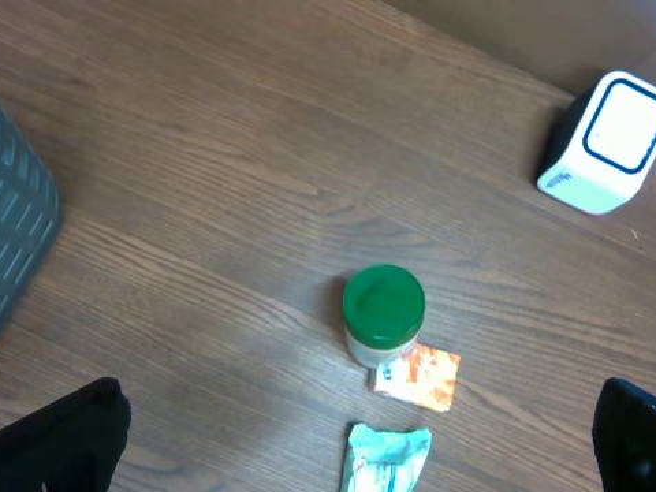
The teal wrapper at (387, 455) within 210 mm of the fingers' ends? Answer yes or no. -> no
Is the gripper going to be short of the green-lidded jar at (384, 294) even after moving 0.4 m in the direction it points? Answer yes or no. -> no
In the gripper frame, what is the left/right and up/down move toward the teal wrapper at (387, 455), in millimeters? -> 40 mm right, then 263 mm down
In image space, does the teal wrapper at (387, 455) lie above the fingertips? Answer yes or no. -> no
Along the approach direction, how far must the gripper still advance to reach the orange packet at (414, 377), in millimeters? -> 240 mm
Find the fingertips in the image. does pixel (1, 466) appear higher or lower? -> lower
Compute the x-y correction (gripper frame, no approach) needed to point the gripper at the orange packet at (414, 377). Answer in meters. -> 0.067 m right, then 0.213 m down
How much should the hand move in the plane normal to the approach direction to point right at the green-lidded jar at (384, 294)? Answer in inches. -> 1.4 in right, then 4.7 in down
